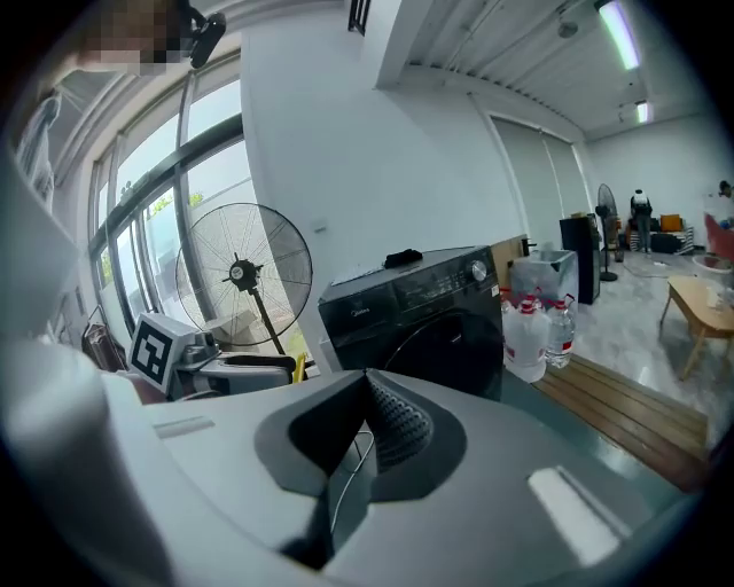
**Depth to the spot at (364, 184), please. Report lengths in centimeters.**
Around 116.0 cm.

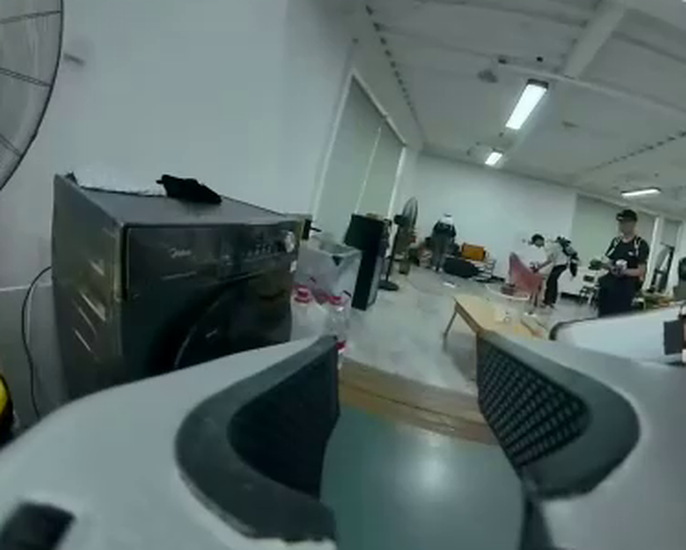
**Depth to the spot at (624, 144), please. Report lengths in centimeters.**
Around 232.9 cm.

